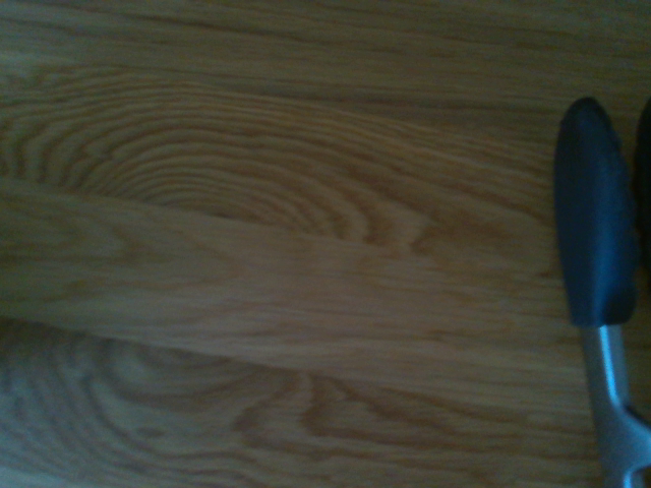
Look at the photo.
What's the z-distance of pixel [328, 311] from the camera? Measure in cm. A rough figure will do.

23 cm from the camera.

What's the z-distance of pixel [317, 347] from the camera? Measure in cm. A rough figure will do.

23 cm from the camera.

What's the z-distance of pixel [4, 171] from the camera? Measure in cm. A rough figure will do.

24 cm from the camera.

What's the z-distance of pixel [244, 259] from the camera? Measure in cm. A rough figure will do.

24 cm from the camera.

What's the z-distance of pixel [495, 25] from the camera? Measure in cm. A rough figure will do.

25 cm from the camera.

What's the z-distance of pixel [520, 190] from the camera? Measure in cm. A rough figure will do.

24 cm from the camera.

